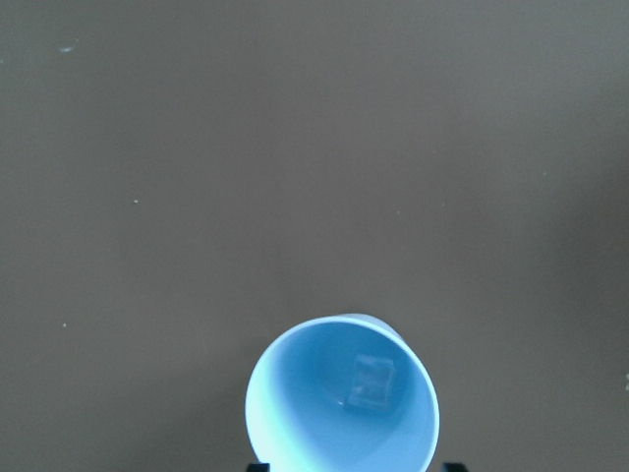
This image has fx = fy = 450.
what depth is pixel (197, 273) at
[meters] Roughly is fine.
=> ~0.28 m
what depth is pixel (569, 274) at
[meters] Roughly is fine.
=> ~0.24 m
what depth is pixel (46, 193) at
[meters] Roughly is fine.
=> ~0.31 m
what depth is pixel (219, 339) at
[meters] Roughly is fine.
=> ~0.28 m
what depth is pixel (104, 173) at
[meters] Roughly is fine.
=> ~0.30 m
what depth is pixel (154, 249) at
[meters] Roughly is fine.
=> ~0.29 m
how far pixel (46, 193) from pixel (154, 249)
[meters] Roughly is fine.
=> ~0.09 m
distance pixel (219, 339) and pixel (104, 173)
[meters] Roughly is fine.
=> ~0.13 m
